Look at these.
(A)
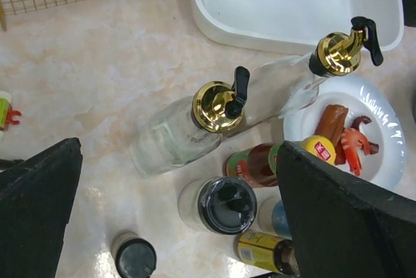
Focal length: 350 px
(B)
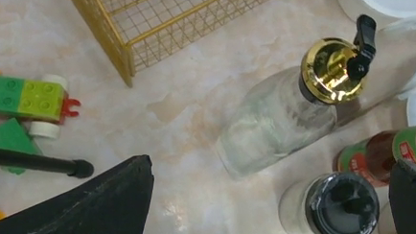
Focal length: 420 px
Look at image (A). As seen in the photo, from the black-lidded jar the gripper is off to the right.
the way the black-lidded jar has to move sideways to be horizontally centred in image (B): left.
